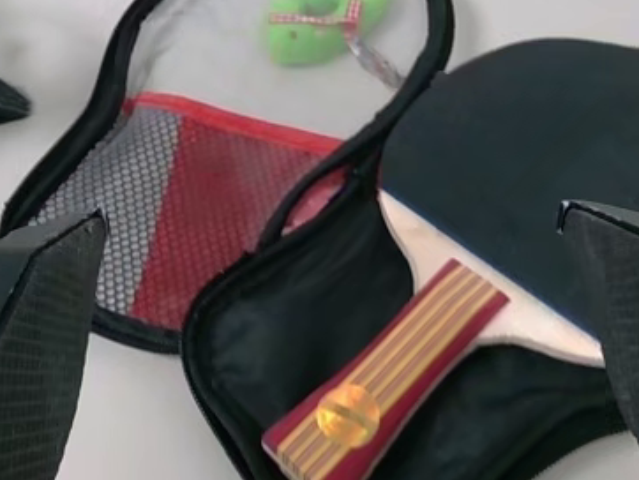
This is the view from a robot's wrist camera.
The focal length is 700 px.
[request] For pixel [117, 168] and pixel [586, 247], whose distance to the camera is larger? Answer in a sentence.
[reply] Out of pixel [117, 168] and pixel [586, 247], the one further from the camera is pixel [117, 168].
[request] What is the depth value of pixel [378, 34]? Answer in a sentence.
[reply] Looking through the camera, pixel [378, 34] is about 14.7 inches away.
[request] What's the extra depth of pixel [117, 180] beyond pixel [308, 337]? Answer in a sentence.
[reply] Along the optical axis, pixel [117, 180] is offset behind pixel [308, 337] by 2.5 inches.
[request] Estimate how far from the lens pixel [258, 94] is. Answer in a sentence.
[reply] By my estimate, pixel [258, 94] is 14.0 inches from the camera.
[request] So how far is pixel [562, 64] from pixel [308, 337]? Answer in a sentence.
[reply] The estimated distance from pixel [308, 337] to pixel [562, 64] is 7.1 inches.
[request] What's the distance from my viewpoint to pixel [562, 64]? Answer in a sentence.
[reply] The camera's distance to pixel [562, 64] comes out to 12.9 inches.
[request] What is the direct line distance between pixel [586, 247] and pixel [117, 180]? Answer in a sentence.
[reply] From pixel [586, 247] to pixel [117, 180] it is 10.1 inches.
